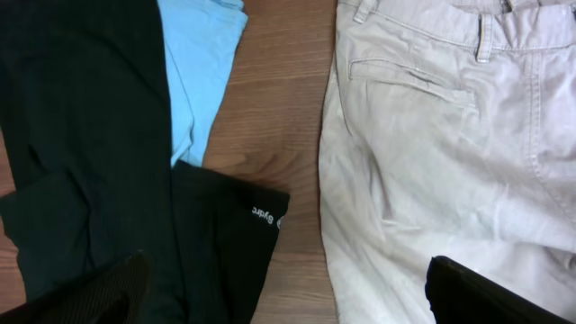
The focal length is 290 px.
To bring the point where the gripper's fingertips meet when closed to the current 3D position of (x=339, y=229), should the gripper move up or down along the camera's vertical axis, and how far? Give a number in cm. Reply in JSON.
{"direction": "down", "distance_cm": 4.6}

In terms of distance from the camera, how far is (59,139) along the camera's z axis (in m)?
0.377

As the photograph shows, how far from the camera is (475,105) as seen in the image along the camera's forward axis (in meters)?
0.323

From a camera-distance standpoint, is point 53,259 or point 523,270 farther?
point 53,259

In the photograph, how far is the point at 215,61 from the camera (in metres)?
0.367

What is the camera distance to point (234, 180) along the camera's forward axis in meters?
0.371

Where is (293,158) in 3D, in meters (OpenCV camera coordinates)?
(0.006, -0.005, 0.361)

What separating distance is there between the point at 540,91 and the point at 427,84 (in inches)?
4.79

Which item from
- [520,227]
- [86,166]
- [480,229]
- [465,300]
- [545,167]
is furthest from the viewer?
[86,166]

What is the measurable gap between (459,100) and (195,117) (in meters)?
0.311

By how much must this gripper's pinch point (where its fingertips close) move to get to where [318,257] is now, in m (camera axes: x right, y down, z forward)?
(0.036, 0.083, 0.265)

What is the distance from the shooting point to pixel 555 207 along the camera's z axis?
0.283m

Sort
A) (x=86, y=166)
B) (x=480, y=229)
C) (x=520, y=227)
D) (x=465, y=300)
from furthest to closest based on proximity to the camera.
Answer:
(x=86, y=166) > (x=480, y=229) > (x=520, y=227) > (x=465, y=300)

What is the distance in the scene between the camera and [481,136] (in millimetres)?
322

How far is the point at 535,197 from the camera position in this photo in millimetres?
285

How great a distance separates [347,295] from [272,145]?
0.204 m

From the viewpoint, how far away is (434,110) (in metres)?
0.308

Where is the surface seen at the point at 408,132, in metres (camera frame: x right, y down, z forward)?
(0.124, -0.031, 0.304)

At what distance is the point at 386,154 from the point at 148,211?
29.0 centimetres

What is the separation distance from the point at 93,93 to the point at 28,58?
10.4 centimetres

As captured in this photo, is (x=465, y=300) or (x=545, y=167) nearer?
(x=465, y=300)

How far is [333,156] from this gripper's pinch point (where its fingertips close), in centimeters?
25.8

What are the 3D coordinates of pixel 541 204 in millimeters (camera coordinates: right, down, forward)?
(241, 40, 277)

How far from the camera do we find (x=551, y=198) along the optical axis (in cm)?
29.5

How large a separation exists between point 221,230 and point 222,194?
0.143ft

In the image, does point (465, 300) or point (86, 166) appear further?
point (86, 166)

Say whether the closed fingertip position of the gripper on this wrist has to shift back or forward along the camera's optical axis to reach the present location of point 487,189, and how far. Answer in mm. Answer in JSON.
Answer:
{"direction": "forward", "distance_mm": 178}
